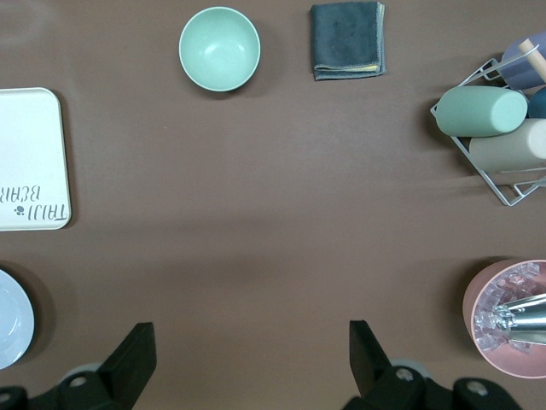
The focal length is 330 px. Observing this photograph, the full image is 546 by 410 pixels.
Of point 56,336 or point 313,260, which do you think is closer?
point 313,260

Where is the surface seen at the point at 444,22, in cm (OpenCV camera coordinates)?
(29.2, -31.6, 56.2)

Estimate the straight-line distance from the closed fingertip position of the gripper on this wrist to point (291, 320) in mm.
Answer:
497

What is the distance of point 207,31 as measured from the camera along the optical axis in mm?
556

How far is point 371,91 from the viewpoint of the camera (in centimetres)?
58.1

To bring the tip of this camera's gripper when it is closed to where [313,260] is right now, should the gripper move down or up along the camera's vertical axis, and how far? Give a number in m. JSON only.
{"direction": "down", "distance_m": 0.041}

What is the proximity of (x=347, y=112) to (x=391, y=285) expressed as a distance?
12.94 inches

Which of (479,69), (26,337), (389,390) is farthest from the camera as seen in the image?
(26,337)

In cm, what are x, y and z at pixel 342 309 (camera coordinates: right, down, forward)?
(12.8, 19.6, 62.5)

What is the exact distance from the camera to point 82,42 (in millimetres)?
599

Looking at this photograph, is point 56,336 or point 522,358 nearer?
point 522,358

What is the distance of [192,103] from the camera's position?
0.600 m

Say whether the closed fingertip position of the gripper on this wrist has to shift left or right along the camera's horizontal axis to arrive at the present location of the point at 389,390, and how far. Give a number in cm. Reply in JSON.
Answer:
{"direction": "right", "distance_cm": 4.5}

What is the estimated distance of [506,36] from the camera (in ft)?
1.835

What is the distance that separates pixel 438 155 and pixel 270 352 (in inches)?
19.04

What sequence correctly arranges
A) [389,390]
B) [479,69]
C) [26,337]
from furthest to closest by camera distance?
[26,337], [479,69], [389,390]

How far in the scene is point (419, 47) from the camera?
569mm

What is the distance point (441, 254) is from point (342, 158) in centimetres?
25.4

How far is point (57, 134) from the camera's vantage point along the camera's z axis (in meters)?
0.617

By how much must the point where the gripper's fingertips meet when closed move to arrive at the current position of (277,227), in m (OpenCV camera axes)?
(0.016, -0.020, 0.452)

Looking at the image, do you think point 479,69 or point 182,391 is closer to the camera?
point 479,69

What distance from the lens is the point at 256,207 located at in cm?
61.4

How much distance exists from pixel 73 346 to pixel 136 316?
0.151m

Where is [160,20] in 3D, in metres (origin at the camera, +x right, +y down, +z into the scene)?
(-0.205, -0.333, 0.588)

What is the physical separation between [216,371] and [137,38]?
0.650m

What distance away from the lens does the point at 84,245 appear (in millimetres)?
640

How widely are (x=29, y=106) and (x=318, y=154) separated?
549 millimetres
